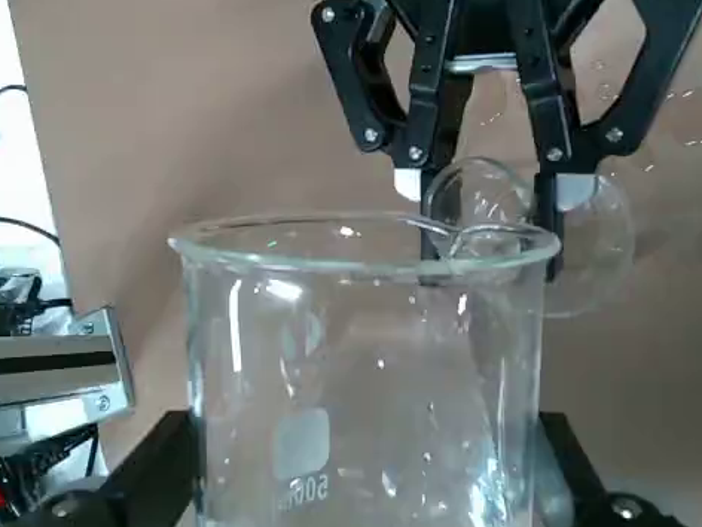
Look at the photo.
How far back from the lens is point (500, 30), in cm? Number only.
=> 17.9
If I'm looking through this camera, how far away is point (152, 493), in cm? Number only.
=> 12.0
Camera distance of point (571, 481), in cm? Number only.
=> 10.6
